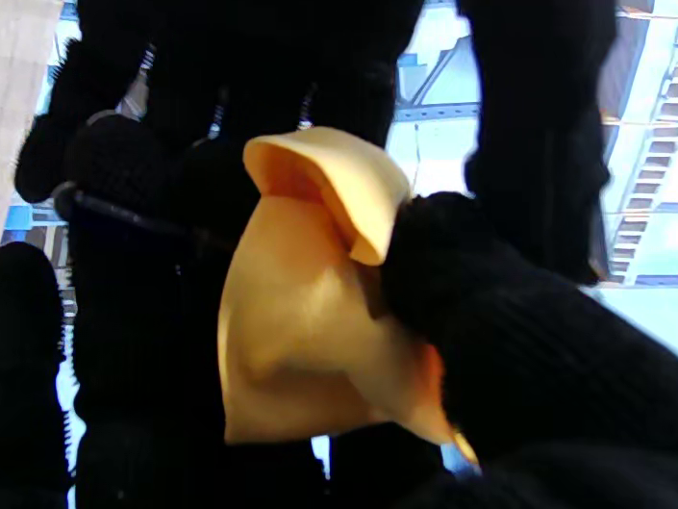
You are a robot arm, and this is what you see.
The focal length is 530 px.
Of the spot at [653, 44] and the spot at [124, 458], the lower depth value goes to the spot at [124, 458].
The range from the camera to the spot at [236, 303] is 86 mm.
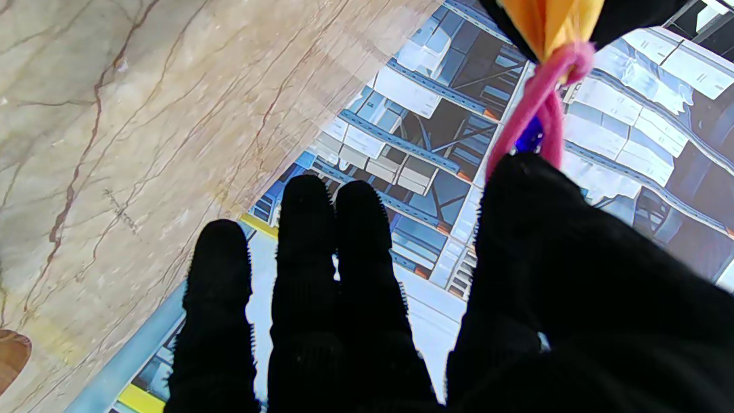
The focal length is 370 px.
Of the spot at [85, 273] and the spot at [324, 245], the lower depth value goes to the spot at [324, 245].
The range from the camera to the spot at [33, 297] is 218 mm.
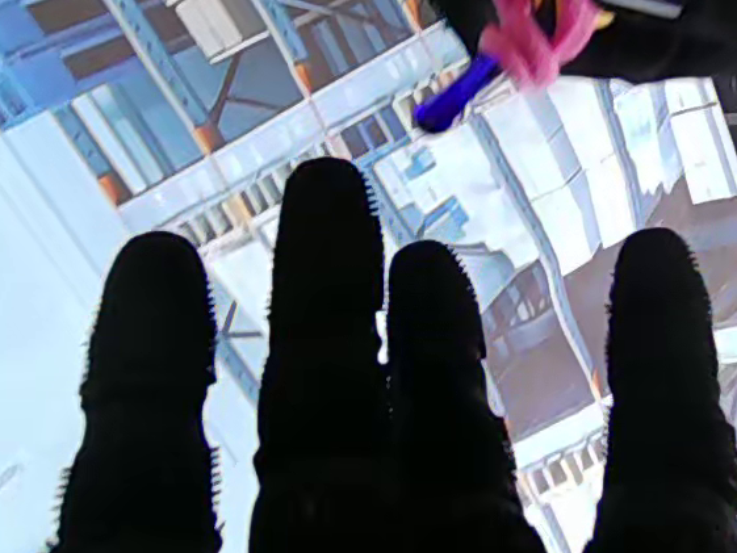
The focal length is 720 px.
Of the spot at [578, 238] and the spot at [166, 126], the lower depth value goes to the spot at [166, 126].
The range from the camera to the spot at [180, 453] is 106 mm.
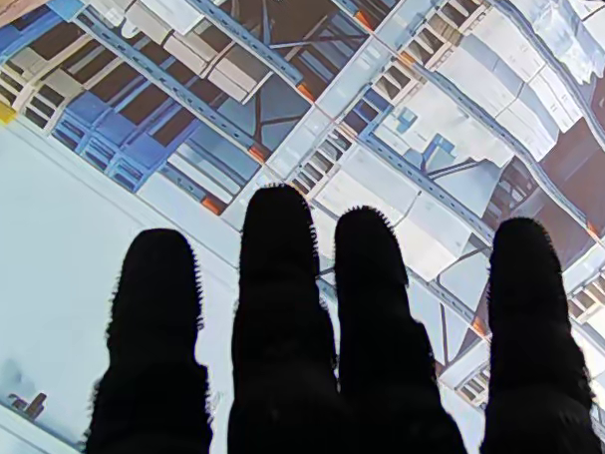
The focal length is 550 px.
The range from the camera to the spot at [362, 200] is 590 mm.
